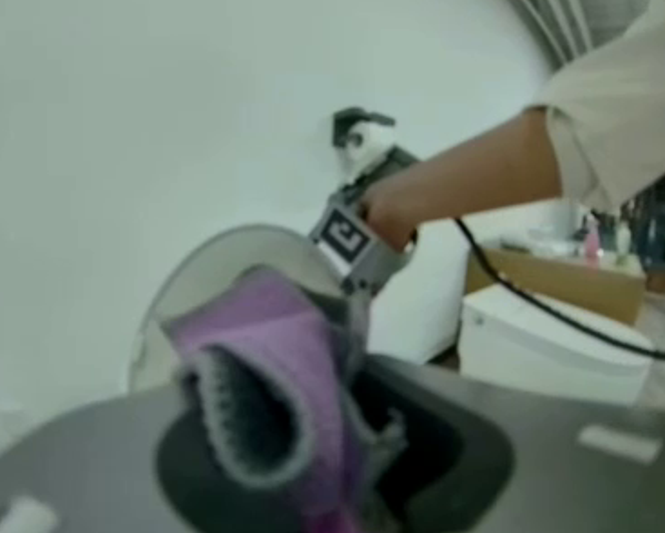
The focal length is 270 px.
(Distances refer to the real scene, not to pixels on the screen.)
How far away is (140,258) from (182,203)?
0.472 feet

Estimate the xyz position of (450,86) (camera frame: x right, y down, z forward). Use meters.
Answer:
(0.521, -0.760, 0.965)

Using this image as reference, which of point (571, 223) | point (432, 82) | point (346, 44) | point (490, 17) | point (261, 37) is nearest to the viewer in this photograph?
point (261, 37)

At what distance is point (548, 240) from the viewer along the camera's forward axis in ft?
3.88

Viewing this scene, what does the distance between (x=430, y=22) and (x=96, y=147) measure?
1246 mm

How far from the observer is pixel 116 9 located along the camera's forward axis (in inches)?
12.03

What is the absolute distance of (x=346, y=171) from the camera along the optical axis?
0.75 meters

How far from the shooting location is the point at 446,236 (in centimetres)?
115.2

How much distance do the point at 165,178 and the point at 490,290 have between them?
1.21 metres

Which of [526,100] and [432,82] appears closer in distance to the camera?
[432,82]

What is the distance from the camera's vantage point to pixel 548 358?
2.378ft

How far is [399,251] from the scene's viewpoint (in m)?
0.25

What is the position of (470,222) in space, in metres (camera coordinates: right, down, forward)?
(0.685, -0.204, 1.264)

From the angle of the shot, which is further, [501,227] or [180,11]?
[501,227]

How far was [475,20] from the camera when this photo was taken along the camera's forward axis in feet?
3.34

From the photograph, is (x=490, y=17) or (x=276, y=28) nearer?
(x=276, y=28)

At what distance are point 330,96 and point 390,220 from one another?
59.9 centimetres

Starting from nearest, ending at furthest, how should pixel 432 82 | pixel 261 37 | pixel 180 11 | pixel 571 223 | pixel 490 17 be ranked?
pixel 180 11 → pixel 261 37 → pixel 432 82 → pixel 490 17 → pixel 571 223

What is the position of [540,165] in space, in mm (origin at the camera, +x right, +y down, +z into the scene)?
(147, -65, 156)

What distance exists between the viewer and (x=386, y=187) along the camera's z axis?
0.793ft

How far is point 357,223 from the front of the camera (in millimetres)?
230

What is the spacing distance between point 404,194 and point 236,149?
477mm

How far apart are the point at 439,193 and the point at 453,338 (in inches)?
56.26
